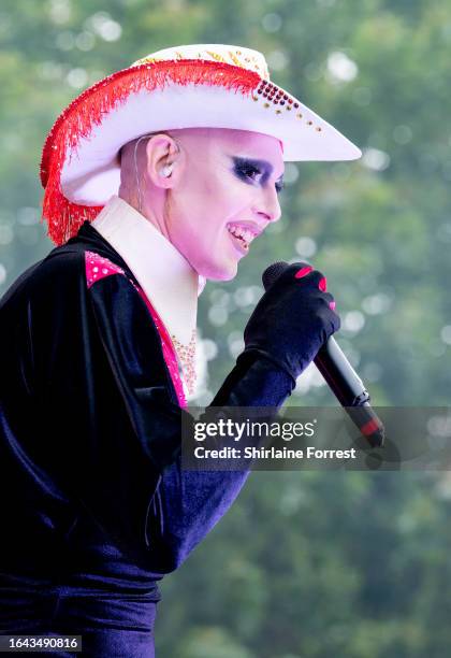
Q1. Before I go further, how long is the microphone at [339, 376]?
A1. about 0.24 metres

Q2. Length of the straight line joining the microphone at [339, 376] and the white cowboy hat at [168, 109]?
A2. about 0.36 metres

